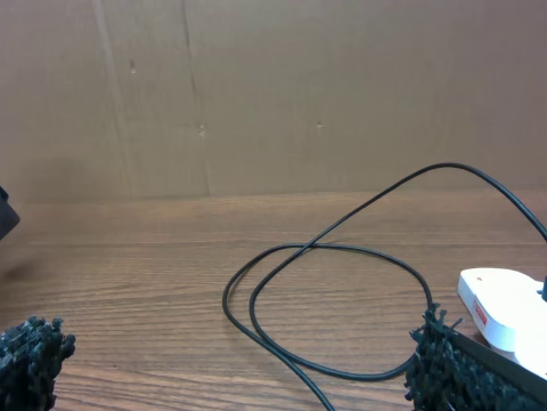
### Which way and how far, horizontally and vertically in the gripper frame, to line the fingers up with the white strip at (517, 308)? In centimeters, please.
Right 20.8 cm, then down 11.5 cm

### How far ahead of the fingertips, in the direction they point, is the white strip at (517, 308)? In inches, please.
~5.8 in

